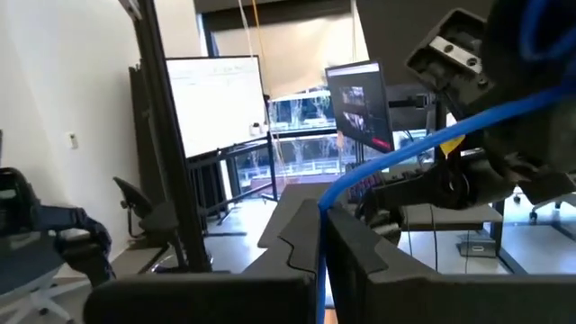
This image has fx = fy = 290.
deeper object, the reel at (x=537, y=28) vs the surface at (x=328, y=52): The surface at (x=328, y=52)
